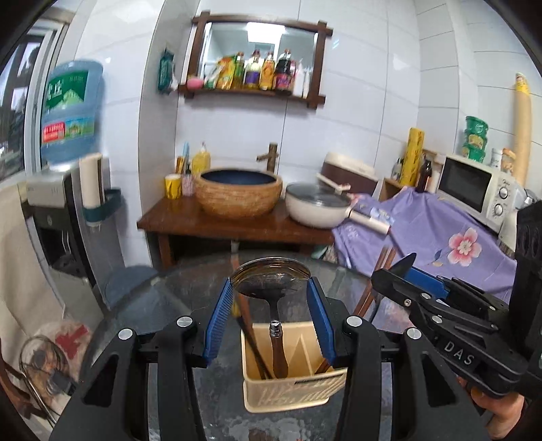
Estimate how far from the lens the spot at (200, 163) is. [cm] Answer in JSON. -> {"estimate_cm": 100}
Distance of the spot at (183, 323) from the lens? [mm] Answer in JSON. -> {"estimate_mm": 76}
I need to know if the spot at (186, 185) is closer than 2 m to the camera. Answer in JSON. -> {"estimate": true}
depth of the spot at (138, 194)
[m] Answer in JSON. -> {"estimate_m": 0.72}
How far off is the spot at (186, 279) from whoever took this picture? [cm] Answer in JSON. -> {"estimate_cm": 48}
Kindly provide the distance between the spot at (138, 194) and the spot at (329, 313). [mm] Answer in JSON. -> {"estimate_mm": 870}
